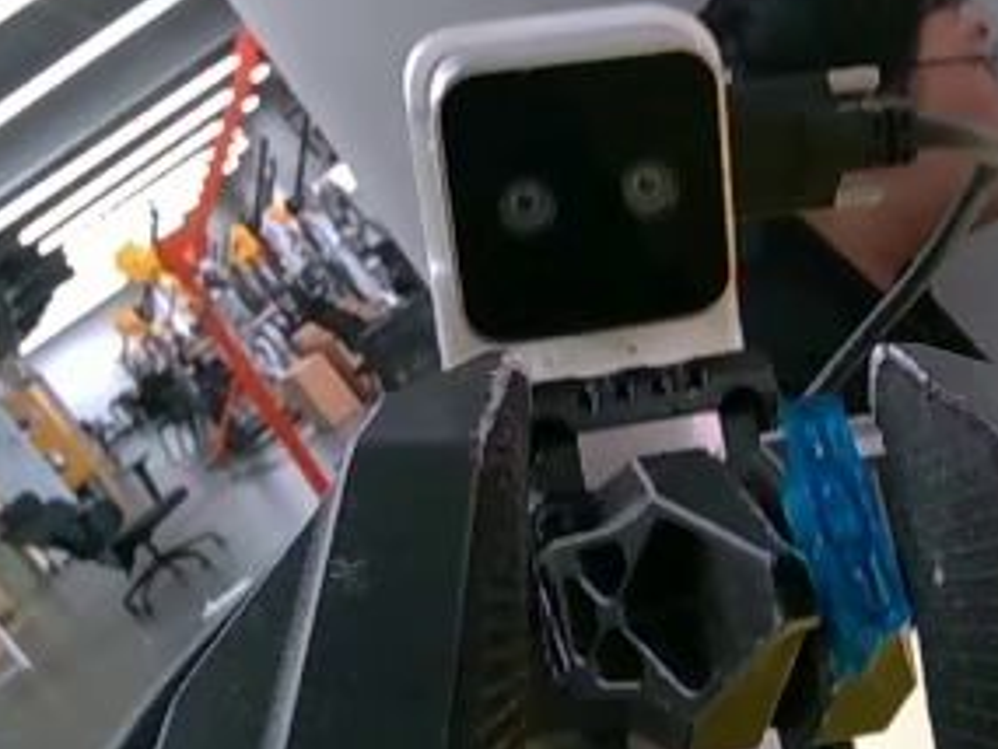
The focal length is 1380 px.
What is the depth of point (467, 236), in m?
0.20
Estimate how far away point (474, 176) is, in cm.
19.6
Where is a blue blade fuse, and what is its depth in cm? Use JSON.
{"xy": [835, 509], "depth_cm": 10.2}
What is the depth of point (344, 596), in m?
0.07
